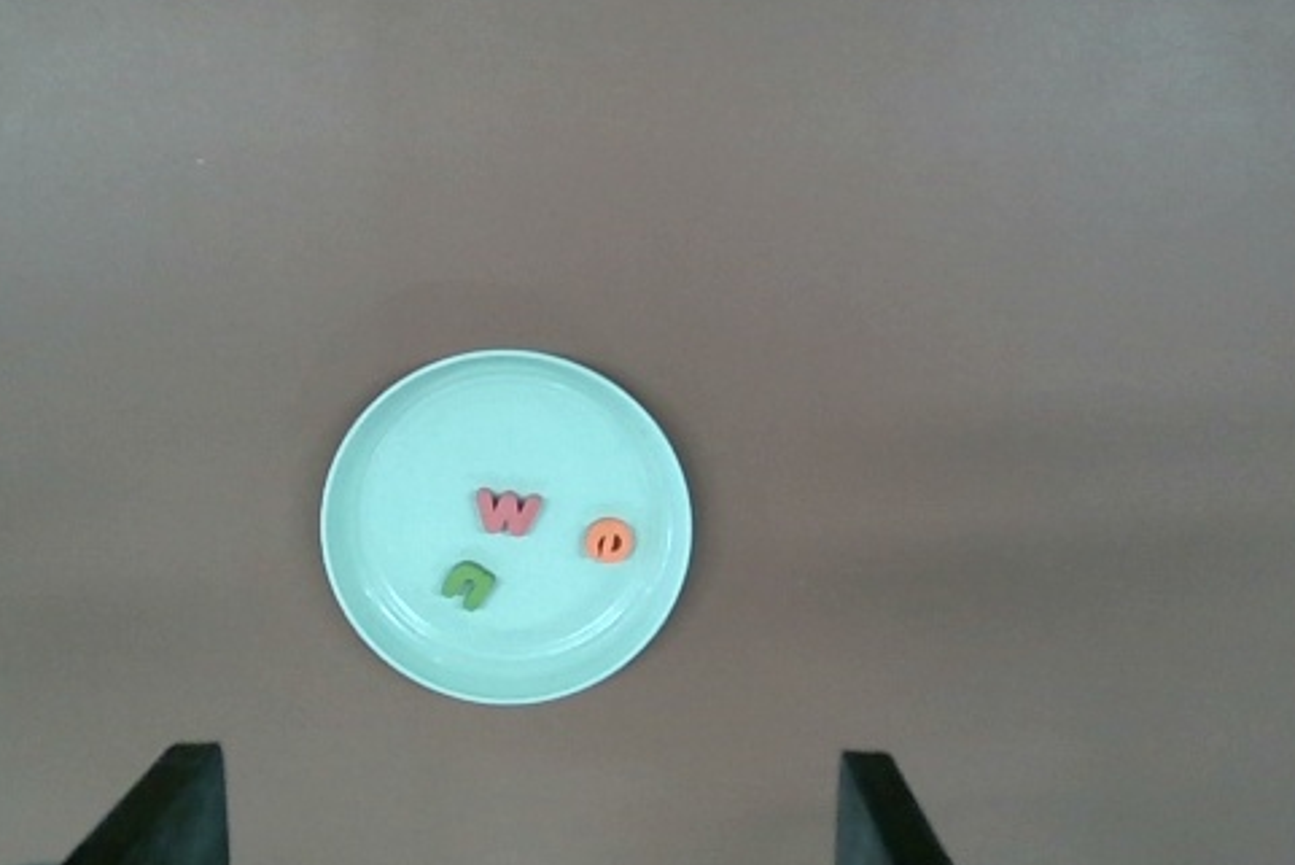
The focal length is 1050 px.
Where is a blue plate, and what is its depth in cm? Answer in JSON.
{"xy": [499, 618], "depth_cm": 58.9}
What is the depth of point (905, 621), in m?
0.593
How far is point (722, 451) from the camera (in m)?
0.575
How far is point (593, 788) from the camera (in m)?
0.612
